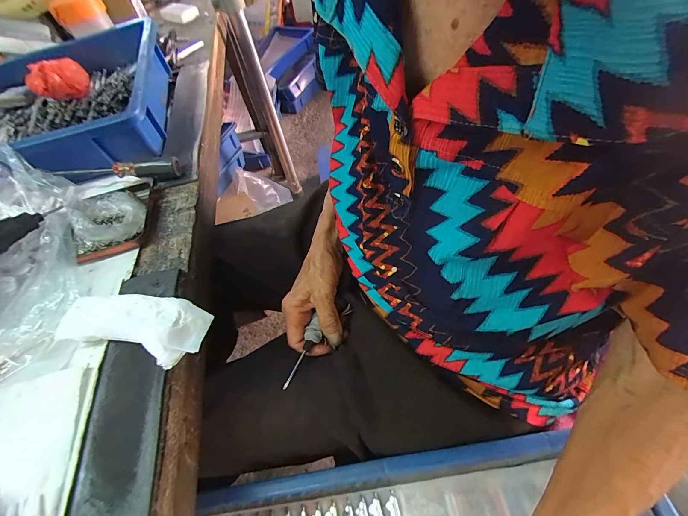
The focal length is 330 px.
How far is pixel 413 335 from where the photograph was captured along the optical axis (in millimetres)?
303

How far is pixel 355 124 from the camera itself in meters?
0.28

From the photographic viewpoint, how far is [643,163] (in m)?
0.14

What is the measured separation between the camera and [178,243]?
1.158ft

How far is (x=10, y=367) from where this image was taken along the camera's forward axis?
290mm

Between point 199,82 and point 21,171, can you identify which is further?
point 199,82

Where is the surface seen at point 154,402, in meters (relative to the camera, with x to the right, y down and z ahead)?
(-0.141, 0.108, 0.242)

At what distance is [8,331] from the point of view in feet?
0.94

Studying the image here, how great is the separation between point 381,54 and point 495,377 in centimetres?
26.2

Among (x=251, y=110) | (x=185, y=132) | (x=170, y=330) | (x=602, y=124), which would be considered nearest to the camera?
(x=602, y=124)

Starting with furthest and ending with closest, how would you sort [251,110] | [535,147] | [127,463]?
1. [251,110]
2. [127,463]
3. [535,147]

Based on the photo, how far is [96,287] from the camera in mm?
332

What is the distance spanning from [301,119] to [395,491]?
1.71 meters

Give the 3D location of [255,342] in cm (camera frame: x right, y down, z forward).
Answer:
(-27.5, 26.4, 101.3)

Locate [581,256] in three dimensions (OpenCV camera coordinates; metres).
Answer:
(0.133, -0.001, 0.182)

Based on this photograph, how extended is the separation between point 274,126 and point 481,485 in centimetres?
97.1

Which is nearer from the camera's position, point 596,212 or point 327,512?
point 596,212

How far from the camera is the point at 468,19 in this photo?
0.14 meters

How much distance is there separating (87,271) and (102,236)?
0.04 metres

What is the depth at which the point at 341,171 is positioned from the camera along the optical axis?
12.32 inches

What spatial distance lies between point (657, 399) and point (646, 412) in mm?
11

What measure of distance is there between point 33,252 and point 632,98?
0.53m

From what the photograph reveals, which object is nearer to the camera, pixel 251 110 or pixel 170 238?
pixel 170 238
